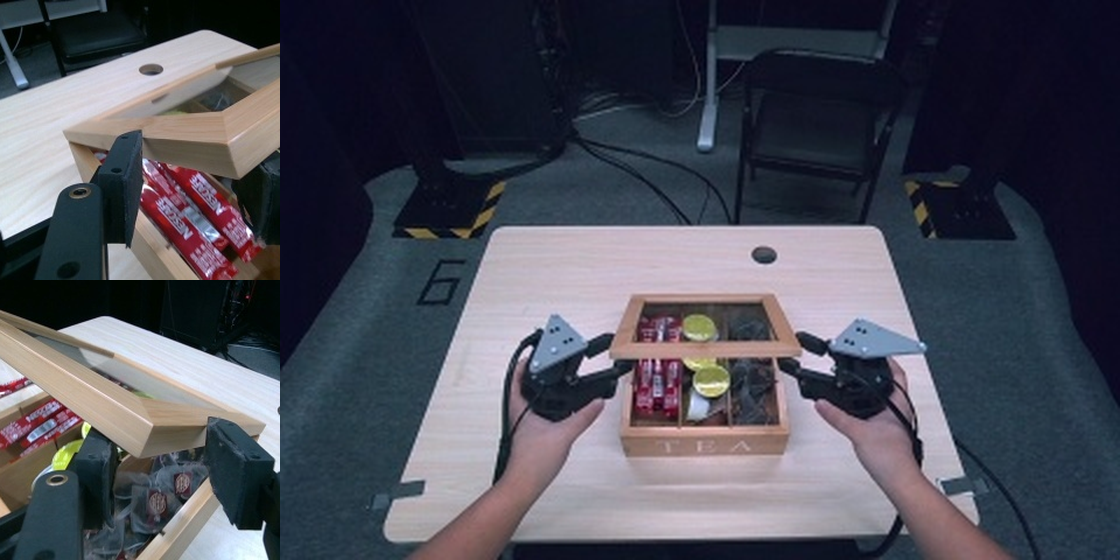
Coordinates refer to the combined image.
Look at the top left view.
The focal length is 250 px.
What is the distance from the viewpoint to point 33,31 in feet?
7.199

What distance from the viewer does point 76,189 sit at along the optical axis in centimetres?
7.3

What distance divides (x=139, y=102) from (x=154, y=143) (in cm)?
20.2

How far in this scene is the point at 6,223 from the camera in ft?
0.961

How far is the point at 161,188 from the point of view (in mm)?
223

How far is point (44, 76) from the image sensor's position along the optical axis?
183.9 cm

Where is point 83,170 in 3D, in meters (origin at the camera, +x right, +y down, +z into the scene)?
(-0.059, 0.033, 0.277)

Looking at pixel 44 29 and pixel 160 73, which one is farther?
pixel 44 29

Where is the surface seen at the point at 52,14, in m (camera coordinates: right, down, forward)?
(-0.643, -0.939, 1.968)

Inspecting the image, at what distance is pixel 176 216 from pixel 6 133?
31.4 cm

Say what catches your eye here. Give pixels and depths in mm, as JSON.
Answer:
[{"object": "lid", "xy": [271, 110], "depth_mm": 76}]

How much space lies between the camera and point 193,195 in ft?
0.716

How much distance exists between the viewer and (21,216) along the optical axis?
0.975ft

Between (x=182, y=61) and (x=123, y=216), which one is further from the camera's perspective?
(x=182, y=61)

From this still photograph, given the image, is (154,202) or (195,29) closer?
(154,202)

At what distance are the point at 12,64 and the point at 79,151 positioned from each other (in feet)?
6.346

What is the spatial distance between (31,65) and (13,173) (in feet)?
6.029

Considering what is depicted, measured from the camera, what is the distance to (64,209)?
0.064 meters
